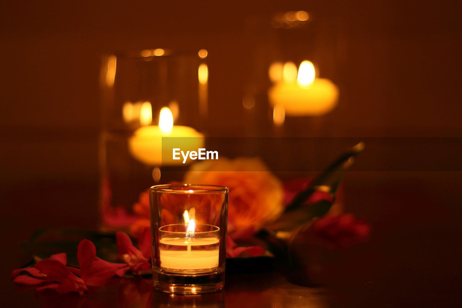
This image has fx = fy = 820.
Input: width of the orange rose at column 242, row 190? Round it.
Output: 8 centimeters
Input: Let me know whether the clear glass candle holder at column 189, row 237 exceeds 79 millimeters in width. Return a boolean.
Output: False
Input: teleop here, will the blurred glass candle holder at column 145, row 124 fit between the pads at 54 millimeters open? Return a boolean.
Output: False
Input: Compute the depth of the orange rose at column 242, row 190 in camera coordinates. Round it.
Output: 65 centimeters
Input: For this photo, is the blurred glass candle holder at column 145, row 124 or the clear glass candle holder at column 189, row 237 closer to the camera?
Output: The clear glass candle holder
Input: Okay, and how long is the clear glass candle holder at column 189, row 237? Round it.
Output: 7 centimeters
